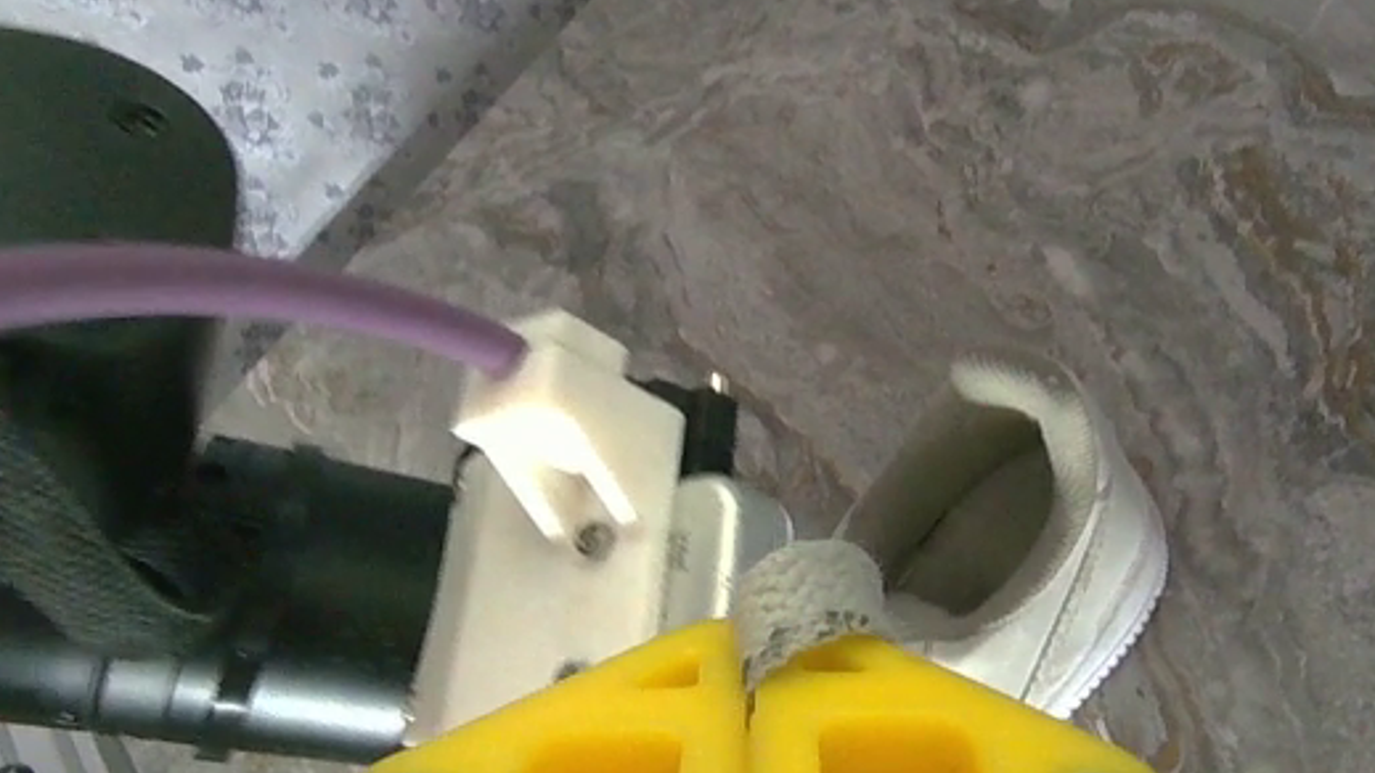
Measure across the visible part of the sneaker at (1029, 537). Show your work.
Physical size ≈ 10.4 cm
Edge pixels: (902, 447), (1146, 621)
Size in pixels = sqrt((1146 - 902)^2 + (621 - 447)^2) = 300 px
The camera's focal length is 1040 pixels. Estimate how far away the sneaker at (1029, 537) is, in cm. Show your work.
Distance = focal length * physical size / size in pixels = 1040 * 10.4 / 300 = 36.1 cm
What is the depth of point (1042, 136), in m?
0.50
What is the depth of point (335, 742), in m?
0.19
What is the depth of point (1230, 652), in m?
0.34
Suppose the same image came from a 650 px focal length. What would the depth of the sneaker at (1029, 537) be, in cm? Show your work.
Distance = focal length * physical size / size in pixels = 650 * 10.4 / 300 = 22.5 cm
